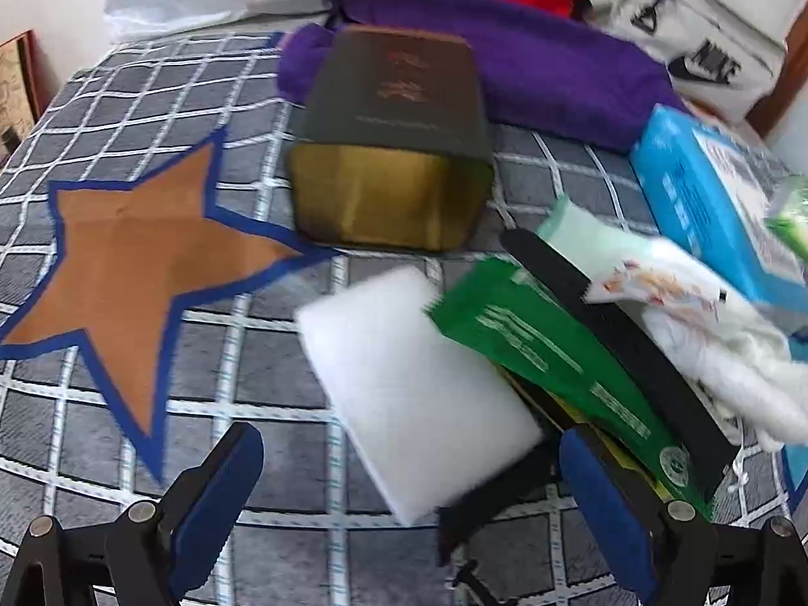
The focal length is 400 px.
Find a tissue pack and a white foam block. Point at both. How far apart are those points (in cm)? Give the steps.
Tissue pack: pixel (708, 203), depth ~ 17.9 cm
White foam block: pixel (435, 422), depth ~ 11.5 cm
Difference in the image plane ~ 18.9 cm
Depth difference = 17.9 - 11.5 = 6.4 cm
Distance = sqrt(difference in the image plane**2 + depth difference**2) = sqrt(18.9**2 + 6.4**2) = 20.0 cm
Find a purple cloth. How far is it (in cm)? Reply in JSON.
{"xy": [551, 73], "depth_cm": 30.4}
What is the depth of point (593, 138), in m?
0.249
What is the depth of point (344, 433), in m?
0.143
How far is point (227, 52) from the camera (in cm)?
25.5
